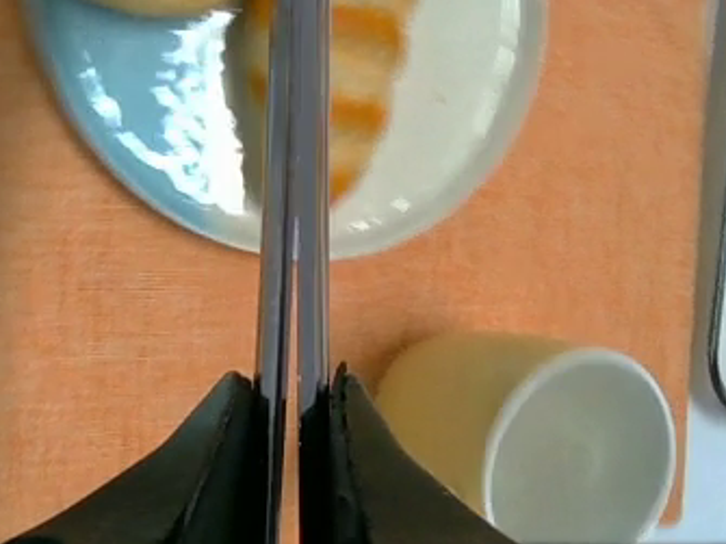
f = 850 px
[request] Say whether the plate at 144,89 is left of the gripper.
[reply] yes
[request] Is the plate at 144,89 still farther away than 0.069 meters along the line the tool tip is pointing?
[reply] yes
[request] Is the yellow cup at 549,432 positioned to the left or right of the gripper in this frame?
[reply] The yellow cup at 549,432? right.
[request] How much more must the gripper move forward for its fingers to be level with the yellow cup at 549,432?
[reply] Roughly 93 millimeters.
